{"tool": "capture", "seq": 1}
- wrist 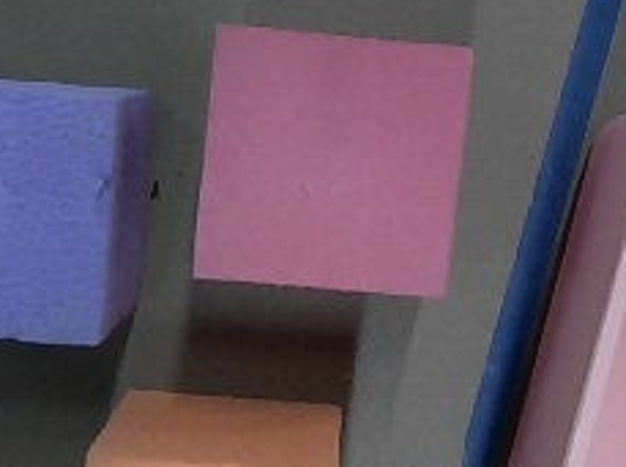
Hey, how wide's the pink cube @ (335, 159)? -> 2.3 in
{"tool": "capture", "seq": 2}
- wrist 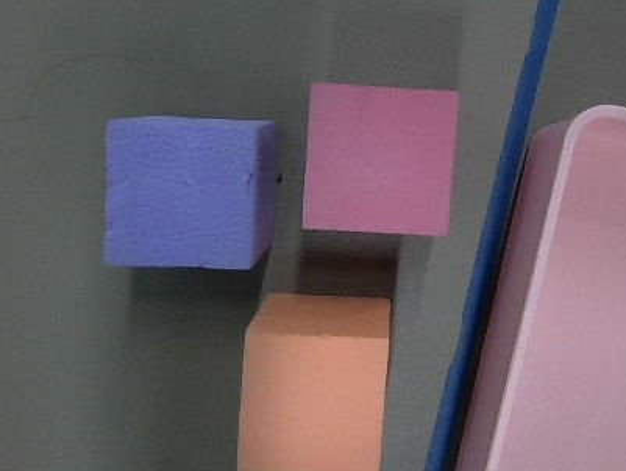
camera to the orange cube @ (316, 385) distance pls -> 11.7 in
